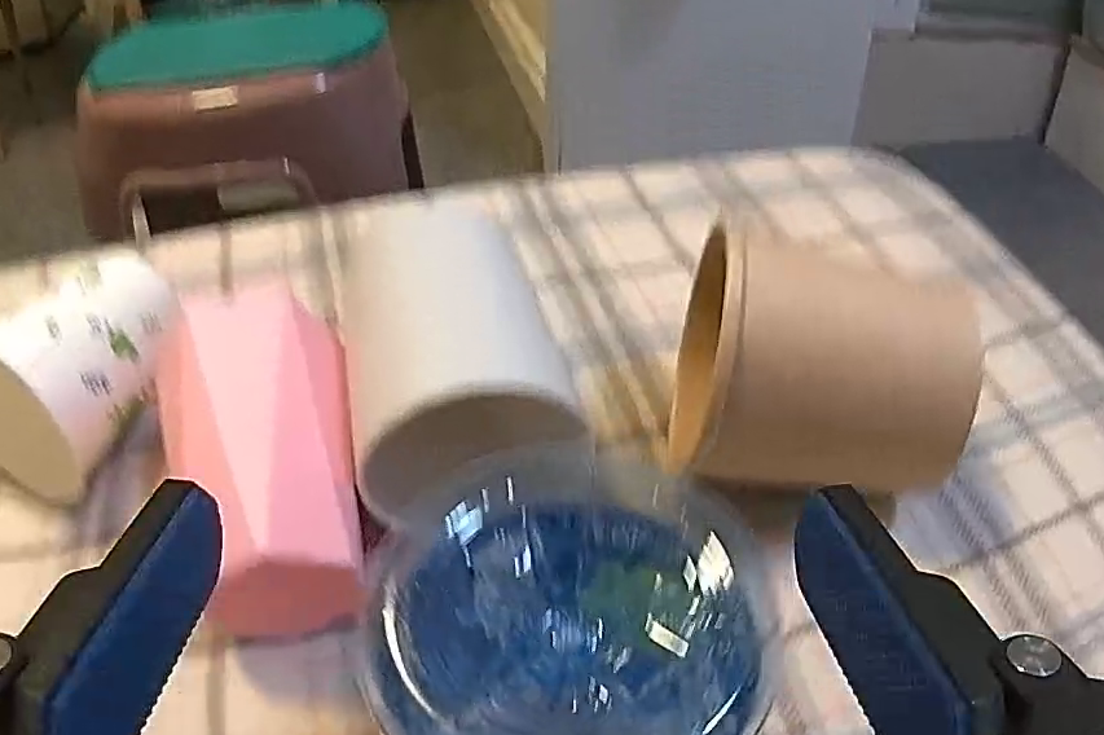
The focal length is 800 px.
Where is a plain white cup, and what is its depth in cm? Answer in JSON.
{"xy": [460, 373], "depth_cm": 21.6}
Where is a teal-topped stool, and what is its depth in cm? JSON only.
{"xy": [287, 92], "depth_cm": 67.4}
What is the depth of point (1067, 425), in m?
0.27
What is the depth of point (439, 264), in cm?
25.8
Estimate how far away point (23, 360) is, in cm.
22.7
